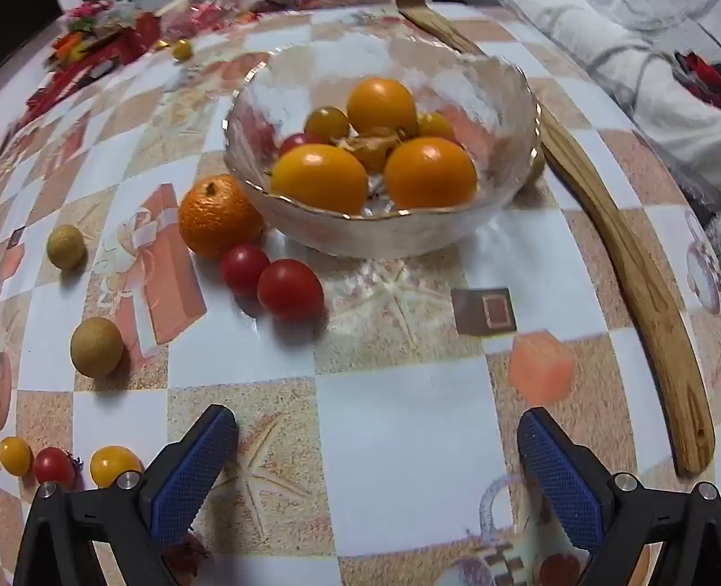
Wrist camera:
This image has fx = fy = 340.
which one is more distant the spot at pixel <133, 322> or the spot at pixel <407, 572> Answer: The spot at pixel <133, 322>
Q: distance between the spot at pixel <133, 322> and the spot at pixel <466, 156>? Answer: 0.159 metres
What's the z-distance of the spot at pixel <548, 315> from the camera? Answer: 0.124 metres
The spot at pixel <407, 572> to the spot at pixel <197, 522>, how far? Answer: 0.078 metres
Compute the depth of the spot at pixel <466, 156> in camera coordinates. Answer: 0.118 metres
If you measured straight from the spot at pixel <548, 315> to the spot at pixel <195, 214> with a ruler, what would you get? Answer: 0.147 metres
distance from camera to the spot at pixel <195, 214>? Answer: 0.119 metres
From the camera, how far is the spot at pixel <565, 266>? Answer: 0.133 metres
